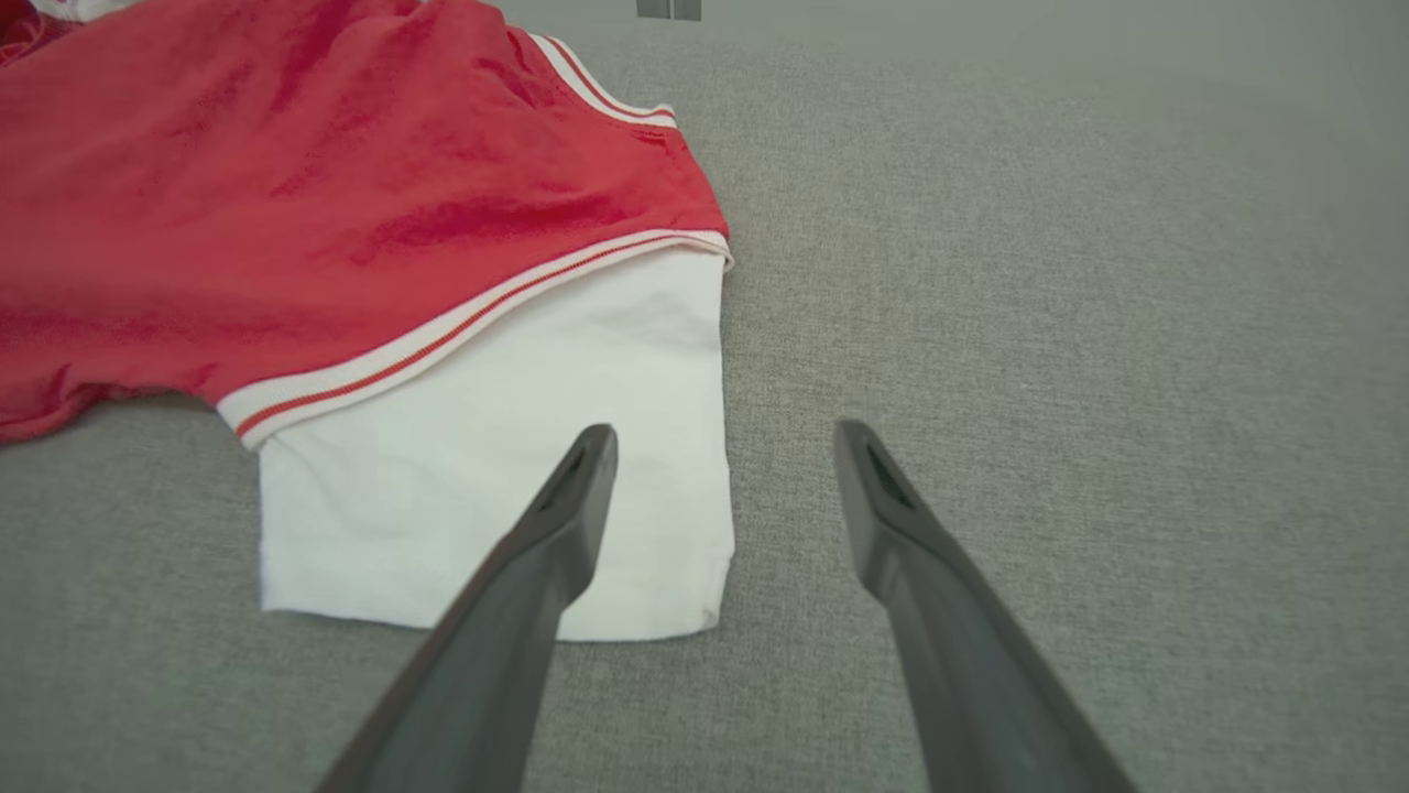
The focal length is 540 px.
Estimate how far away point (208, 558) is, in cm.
14.8
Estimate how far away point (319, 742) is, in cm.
12.9
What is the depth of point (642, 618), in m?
0.138
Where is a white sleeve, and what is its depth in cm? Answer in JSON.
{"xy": [495, 463], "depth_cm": 15.8}
